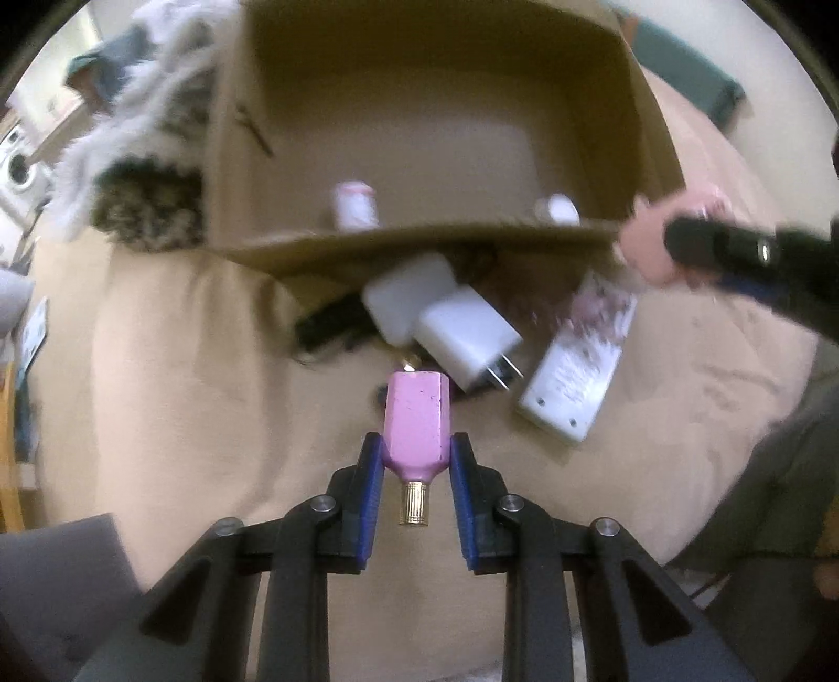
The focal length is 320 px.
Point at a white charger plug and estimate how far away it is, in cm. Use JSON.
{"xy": [467, 336], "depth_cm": 16.9}
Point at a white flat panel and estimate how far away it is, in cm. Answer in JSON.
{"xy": [577, 383], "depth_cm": 18.0}
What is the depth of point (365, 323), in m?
0.19
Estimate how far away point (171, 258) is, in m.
0.20
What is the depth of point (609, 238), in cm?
16.4
